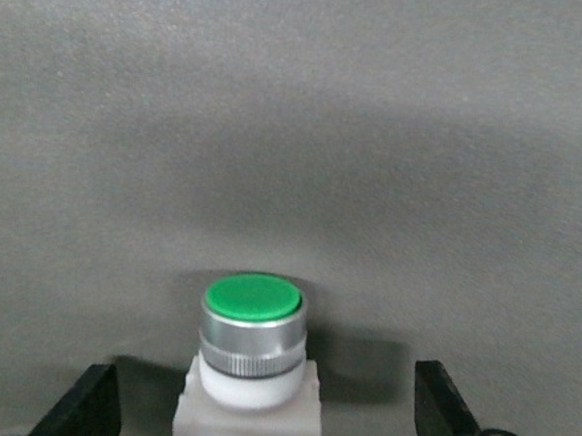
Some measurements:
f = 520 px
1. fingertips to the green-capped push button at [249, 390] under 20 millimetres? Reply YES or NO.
NO
